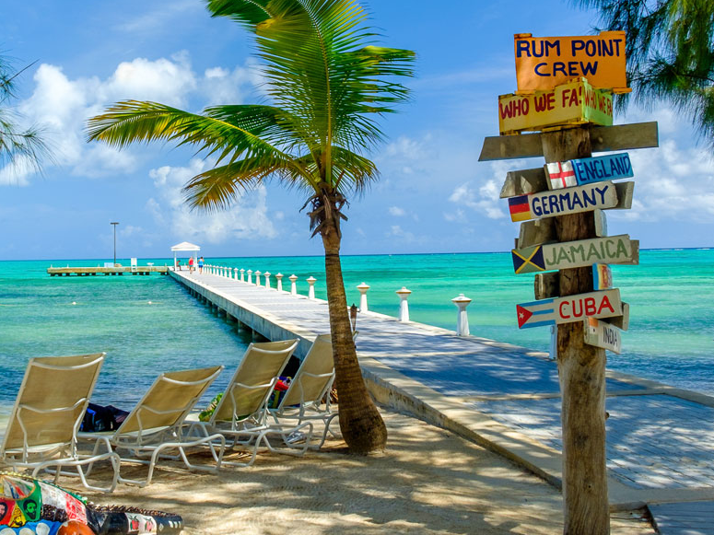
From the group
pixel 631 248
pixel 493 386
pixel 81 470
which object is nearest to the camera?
pixel 631 248

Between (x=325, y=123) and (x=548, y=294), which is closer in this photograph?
(x=548, y=294)

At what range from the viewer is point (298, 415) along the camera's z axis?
7177 millimetres

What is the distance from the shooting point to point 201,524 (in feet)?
13.4

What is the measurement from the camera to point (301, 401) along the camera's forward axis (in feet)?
20.8

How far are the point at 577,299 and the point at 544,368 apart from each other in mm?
6940

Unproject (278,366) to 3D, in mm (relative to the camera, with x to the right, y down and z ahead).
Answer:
(-613, 769, 5978)

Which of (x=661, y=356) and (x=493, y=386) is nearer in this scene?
(x=493, y=386)

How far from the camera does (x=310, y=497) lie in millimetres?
4665

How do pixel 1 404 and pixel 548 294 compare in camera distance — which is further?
pixel 1 404

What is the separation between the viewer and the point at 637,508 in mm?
4449

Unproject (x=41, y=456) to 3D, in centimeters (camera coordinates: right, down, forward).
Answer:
(-210, 126, 497)

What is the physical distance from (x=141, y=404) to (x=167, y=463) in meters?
0.77

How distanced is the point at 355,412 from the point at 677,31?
458 centimetres

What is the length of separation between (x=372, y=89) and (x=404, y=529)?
126 inches

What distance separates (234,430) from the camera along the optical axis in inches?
226

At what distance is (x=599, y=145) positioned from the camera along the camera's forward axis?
3627mm

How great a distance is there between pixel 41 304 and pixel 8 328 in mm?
12986

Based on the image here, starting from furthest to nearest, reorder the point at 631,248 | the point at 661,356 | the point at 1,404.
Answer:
the point at 661,356, the point at 1,404, the point at 631,248

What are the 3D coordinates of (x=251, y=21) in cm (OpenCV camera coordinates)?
(-79, -184, 569)

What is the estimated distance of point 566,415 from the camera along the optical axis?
11.9ft

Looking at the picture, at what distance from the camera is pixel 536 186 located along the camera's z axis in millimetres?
3630

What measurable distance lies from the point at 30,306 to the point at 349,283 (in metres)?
31.8
